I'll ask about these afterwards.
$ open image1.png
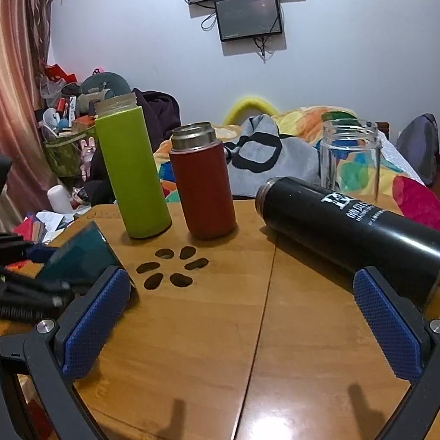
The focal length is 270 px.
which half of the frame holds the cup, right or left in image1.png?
Left

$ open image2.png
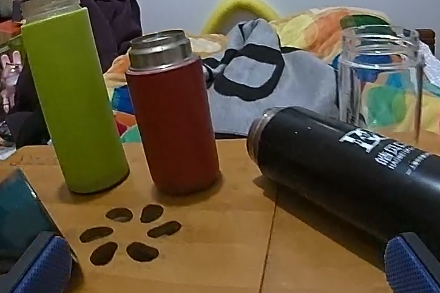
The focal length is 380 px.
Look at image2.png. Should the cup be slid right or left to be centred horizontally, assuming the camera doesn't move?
Right

